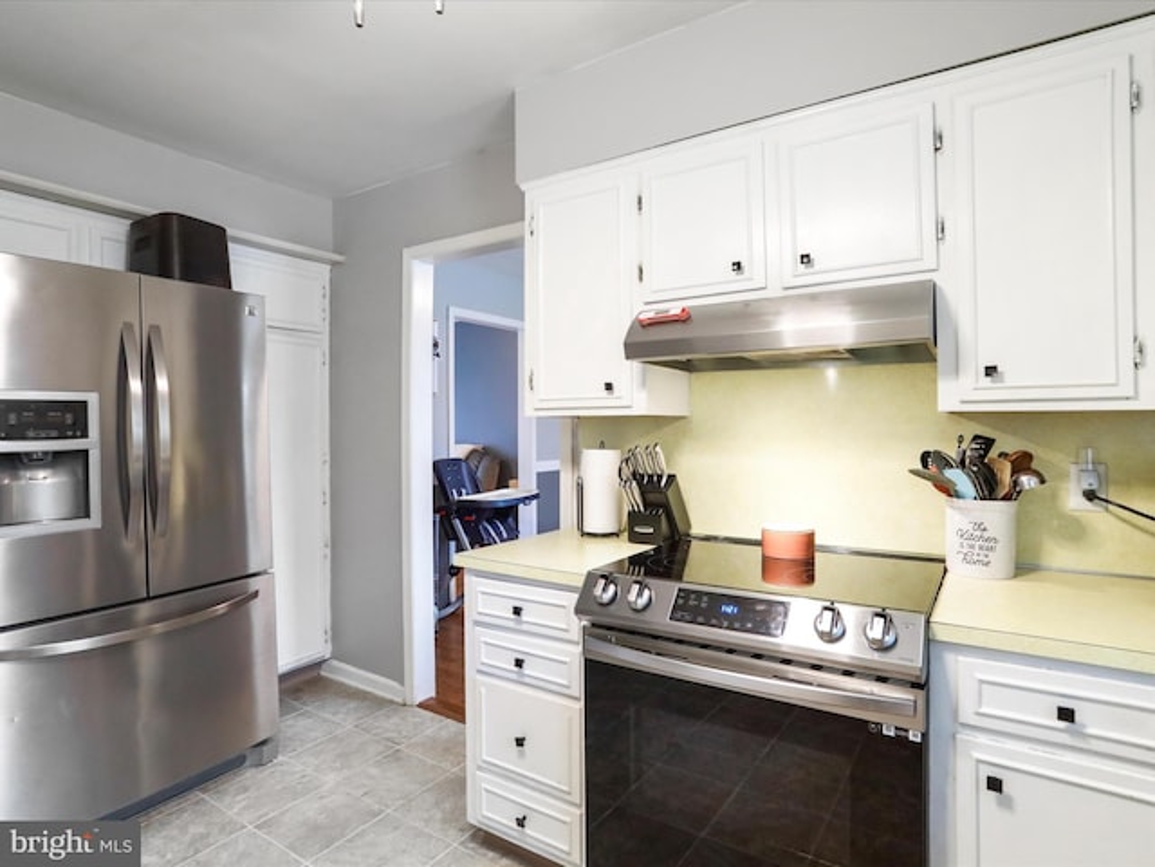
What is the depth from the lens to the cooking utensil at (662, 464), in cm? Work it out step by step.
Edge pixels: (658, 441), (665, 486)
True size across the view ≈ 15.9 cm
Apparent size = sqrt((665 - 658)^2 + (486 - 441)^2) = 46 px
Focal length ≈ 640 px
Depth = focal length * true size / apparent size = 640 * 15.9 / 46 = 221.2 cm
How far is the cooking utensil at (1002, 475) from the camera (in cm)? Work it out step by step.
Edge pixels: (999, 455), (1005, 499)
True size across the view ≈ 11.5 cm
Apparent size = sqrt((1005 - 999)^2 + (499 - 455)^2) = 44 px
Depth = focal length * true size / apparent size = 640 * 11.5 / 44 = 167.3 cm
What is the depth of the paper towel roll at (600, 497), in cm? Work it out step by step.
Edge pixels: (599, 448), (602, 536)
True size across the view ≈ 31.2 cm
Apparent size = sqrt((602 - 599)^2 + (536 - 448)^2) = 88 px
Depth = focal length * true size / apparent size = 640 * 31.2 / 88 = 226.9 cm
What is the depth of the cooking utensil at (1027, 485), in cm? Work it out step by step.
Edge pixels: (1013, 492), (1044, 476)
True size across the view ≈ 9.0 cm
Apparent size = sqrt((1044 - 1013)^2 + (492 - 476)^2) = 35 px
Depth = focal length * true size / apparent size = 640 * 9.0 / 35 = 164.6 cm
